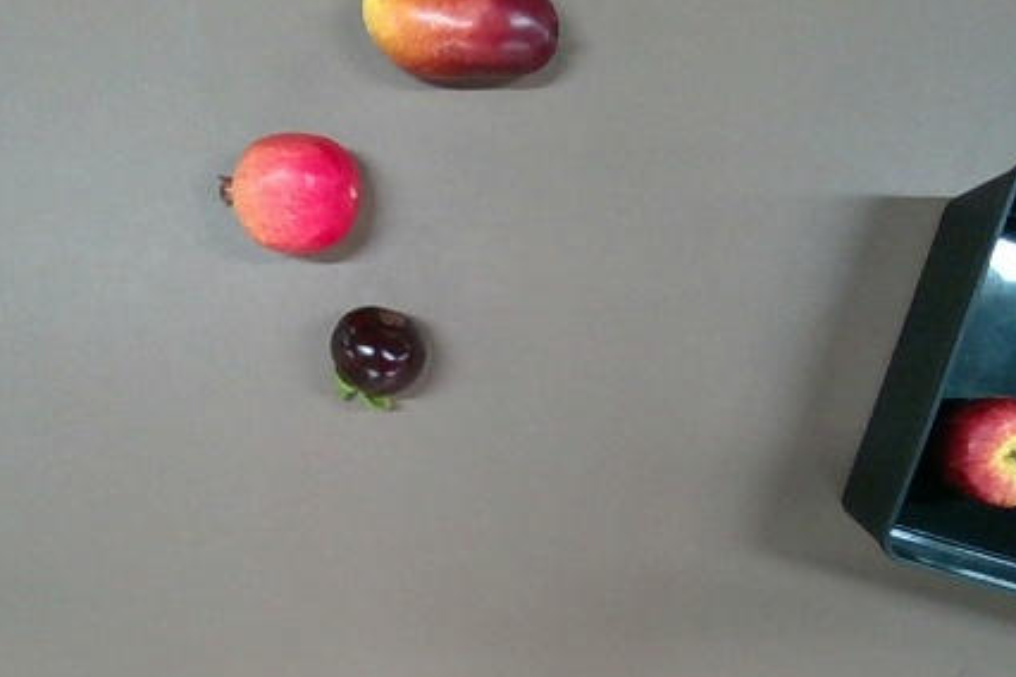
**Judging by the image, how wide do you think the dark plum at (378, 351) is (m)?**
Maybe 0.061 metres.

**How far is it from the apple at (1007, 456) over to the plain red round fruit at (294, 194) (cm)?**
About 46.4 centimetres.

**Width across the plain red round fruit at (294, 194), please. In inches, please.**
It's about 3.3 inches across.

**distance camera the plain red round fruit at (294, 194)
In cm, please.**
Roughly 55.4 centimetres from the viewpoint.

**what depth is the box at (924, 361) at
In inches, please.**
I'd say 22.1 inches.

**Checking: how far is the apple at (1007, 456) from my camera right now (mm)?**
About 566 millimetres from the camera.

